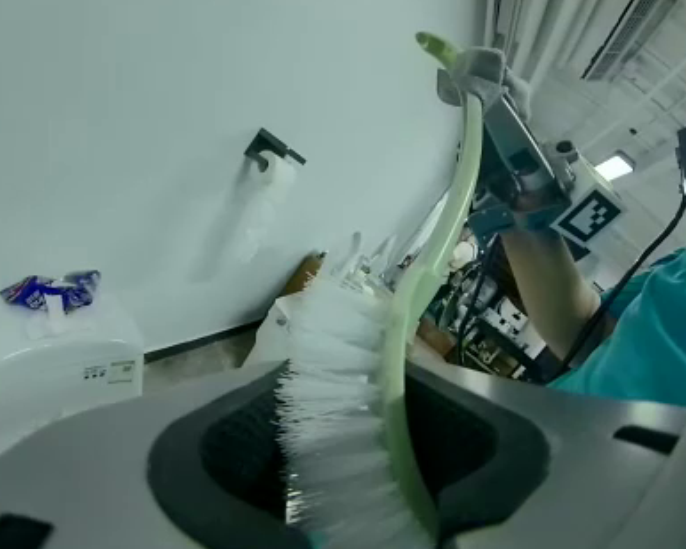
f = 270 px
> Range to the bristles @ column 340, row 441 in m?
0.097
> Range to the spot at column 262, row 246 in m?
1.200
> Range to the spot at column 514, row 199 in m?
0.242
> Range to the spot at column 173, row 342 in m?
1.148
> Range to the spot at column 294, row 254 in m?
1.539
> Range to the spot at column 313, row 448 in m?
0.098
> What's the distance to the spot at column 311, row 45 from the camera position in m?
0.600
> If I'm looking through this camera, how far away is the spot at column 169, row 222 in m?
0.695
